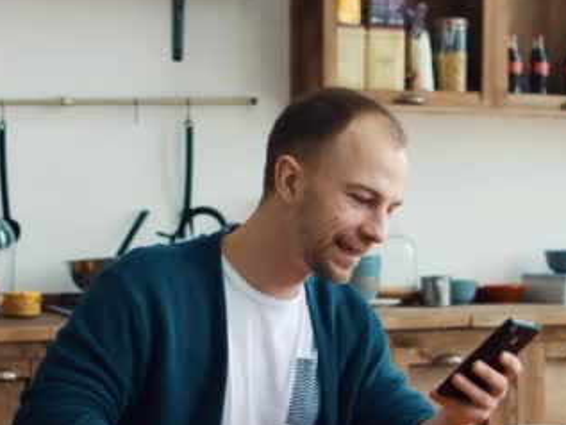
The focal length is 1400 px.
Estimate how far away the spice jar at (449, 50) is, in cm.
369.5
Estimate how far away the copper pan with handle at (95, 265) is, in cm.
336.9
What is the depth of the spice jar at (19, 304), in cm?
325.2
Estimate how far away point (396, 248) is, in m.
3.939
